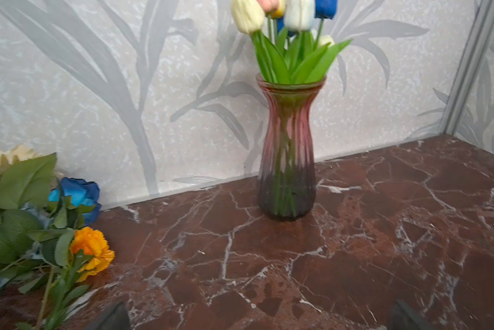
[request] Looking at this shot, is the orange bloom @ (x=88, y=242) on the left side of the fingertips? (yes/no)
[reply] Yes
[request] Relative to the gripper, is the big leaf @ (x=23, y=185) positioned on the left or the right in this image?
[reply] Left
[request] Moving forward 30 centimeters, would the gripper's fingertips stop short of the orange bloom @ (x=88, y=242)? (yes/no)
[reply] No
